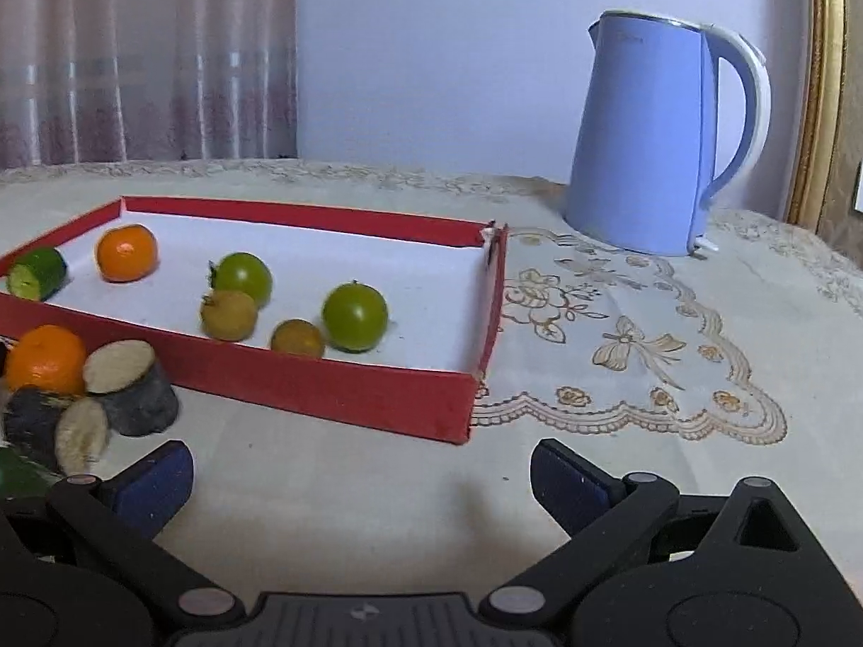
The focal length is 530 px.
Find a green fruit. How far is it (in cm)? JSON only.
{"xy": [353, 312], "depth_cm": 26.6}
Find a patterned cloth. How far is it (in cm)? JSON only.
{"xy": [758, 357], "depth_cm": 28.3}
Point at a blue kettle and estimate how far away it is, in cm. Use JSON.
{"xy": [641, 191], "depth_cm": 43.8}
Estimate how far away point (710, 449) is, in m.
0.208
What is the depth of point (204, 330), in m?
0.293
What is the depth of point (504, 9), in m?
0.981
